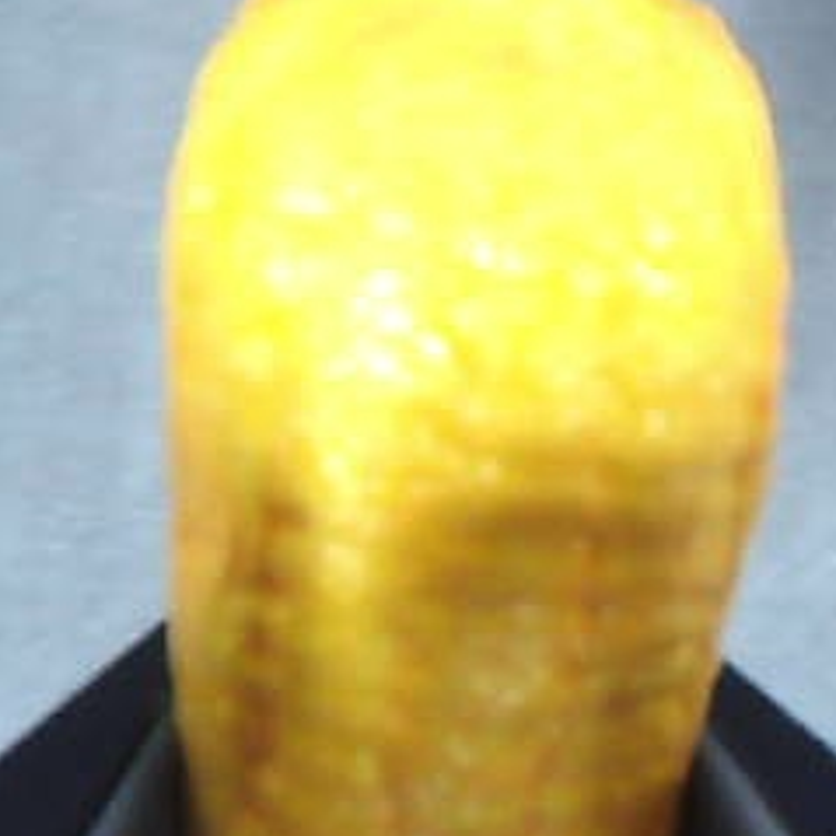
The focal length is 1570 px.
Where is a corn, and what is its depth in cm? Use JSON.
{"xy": [477, 232], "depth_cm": 8.8}
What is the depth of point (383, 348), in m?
0.088
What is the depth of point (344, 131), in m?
0.090
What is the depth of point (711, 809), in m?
0.108
